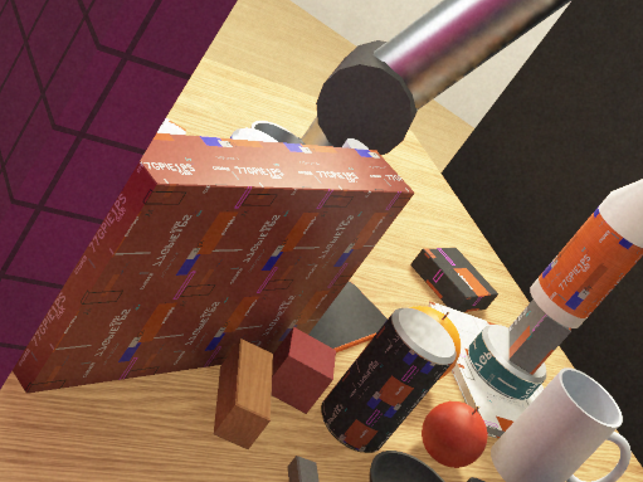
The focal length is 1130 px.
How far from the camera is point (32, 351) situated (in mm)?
817

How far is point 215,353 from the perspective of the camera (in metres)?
0.956

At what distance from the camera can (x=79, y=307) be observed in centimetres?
78.3

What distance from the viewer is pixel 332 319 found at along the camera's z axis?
1.127 meters

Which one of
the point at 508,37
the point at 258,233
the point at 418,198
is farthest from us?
the point at 418,198

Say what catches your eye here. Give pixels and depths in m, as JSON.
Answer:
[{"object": "can", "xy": [388, 380], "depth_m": 0.950}, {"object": "mug", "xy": [560, 438], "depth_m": 1.055}, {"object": "block", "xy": [301, 370], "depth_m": 0.971}]

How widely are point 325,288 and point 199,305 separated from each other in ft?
0.492

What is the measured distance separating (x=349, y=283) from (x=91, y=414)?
419 millimetres

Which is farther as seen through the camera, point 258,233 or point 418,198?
point 418,198

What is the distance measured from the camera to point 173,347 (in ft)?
2.967

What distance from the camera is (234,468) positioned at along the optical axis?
88.6 cm

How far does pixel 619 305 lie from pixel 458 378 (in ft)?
1.275

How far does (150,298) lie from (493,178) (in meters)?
0.967

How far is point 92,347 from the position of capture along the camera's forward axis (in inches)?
32.71

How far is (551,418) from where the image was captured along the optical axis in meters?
1.057

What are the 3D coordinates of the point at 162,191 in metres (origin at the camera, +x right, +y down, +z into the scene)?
(-0.104, -0.032, 0.743)

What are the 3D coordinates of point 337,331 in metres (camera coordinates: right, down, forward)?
(0.016, 0.089, 1.113)
